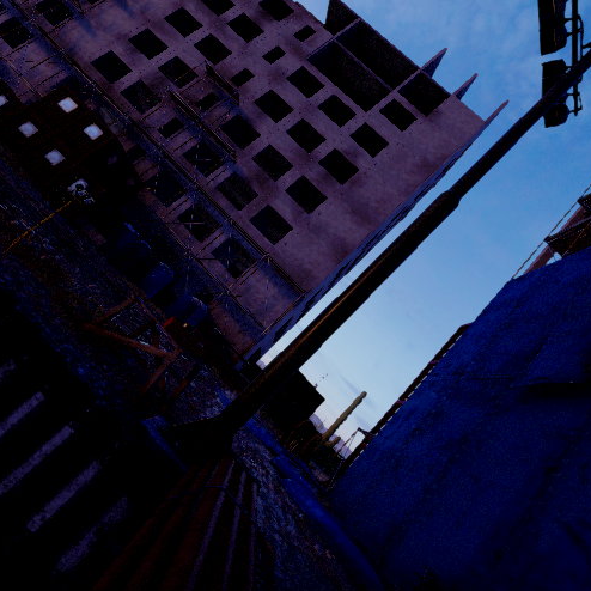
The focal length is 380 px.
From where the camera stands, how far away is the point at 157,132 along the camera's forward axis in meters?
31.5

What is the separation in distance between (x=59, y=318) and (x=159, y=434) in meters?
2.49

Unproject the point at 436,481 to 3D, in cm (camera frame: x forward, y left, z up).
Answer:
(1242, -447, -587)

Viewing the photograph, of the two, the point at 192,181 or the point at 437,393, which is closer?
the point at 437,393

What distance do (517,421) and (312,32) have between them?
39.4 meters

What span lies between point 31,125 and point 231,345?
694 inches

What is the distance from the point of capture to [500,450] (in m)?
11.0

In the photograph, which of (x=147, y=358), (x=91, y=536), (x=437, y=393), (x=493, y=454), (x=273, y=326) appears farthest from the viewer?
(x=273, y=326)

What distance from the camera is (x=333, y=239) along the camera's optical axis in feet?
101

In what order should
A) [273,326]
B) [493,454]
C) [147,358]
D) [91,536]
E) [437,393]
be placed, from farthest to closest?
1. [273,326]
2. [437,393]
3. [493,454]
4. [147,358]
5. [91,536]

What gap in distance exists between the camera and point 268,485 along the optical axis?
9.35m

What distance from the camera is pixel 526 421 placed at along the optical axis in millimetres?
11034

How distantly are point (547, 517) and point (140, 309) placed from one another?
15527 millimetres

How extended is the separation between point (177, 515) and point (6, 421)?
306 centimetres

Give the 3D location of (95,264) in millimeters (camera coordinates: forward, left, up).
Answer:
(16896, 8822, 1392)

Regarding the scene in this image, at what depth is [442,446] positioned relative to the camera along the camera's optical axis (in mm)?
13811

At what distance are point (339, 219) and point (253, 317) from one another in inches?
427

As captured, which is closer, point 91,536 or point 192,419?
point 91,536

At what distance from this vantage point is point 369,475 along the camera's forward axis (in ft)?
55.7

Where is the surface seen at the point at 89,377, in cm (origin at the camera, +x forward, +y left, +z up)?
(485, 257, -101)

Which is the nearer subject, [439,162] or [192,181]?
[192,181]

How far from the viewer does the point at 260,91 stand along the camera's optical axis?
3326 centimetres

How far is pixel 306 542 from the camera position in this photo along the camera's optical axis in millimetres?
7843
